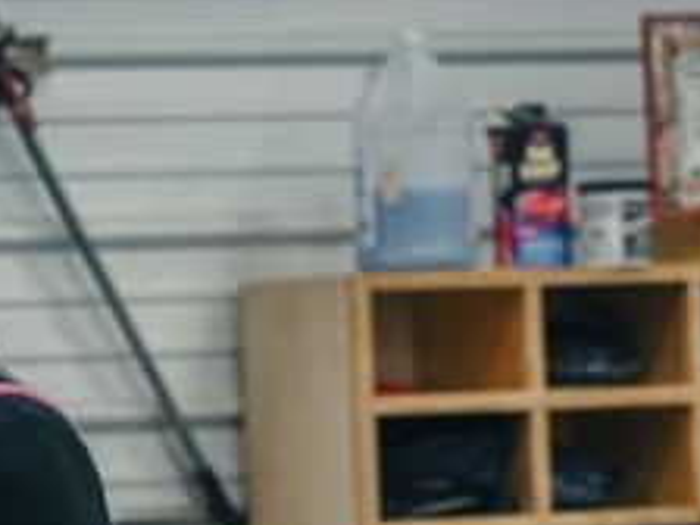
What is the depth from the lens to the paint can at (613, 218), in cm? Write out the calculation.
Edges: (613, 181), (613, 266)
Physical size across the view ~ 16.6 cm
Apparent size = 266 - 181 = 85 px
Focal length ~ 3460 px
Depth = focal length * physical size / apparent size = 3460 * 16.6 / 85 = 675.7 cm
